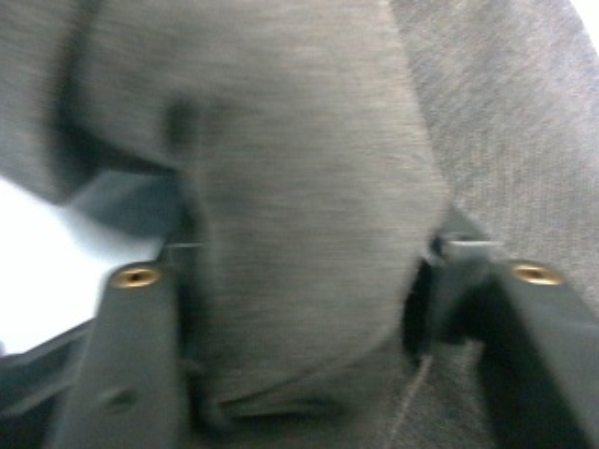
1. How far away does the cloth at (304,188) sit from the point where this was shot, in mm?
81 mm
2. depth from camera for pixel (306,148)
In mm, please.
81 mm
3. Along the viewing direction, how far away is pixel (289,131), in mm?
81 mm
4. Measure how far pixel (188,47) and the cloth at (304,188) are from each other. In mm, please.
35 mm
